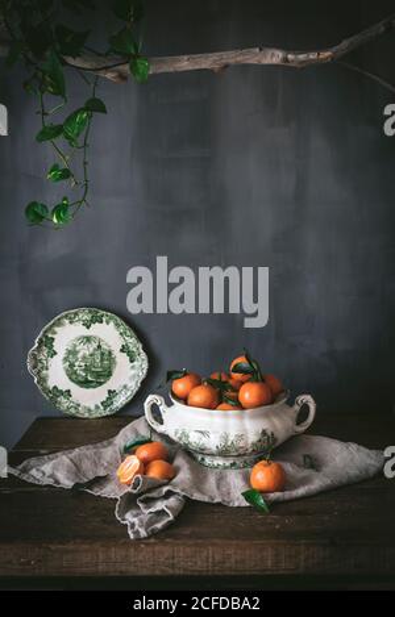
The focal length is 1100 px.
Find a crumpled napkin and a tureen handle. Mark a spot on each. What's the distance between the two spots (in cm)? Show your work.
Crumpled napkin: pixel (196, 478), depth ~ 180.2 cm
Tureen handle: pixel (310, 416), depth ~ 190.7 cm
Difference across the image ~ 21.6 cm
Depth difference = 190.7 - 180.2 = 10.5 cm
Distance = sqrt(difference across the image**2 + depth difference**2) = sqrt(21.6**2 + 10.5**2) = 24.0 cm
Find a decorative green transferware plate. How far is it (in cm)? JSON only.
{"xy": [87, 362], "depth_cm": 222.5}
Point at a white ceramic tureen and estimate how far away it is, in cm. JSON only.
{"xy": [229, 429], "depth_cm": 180.0}
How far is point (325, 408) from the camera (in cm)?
226.3
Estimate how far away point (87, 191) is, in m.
2.197
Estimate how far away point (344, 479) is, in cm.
182.3
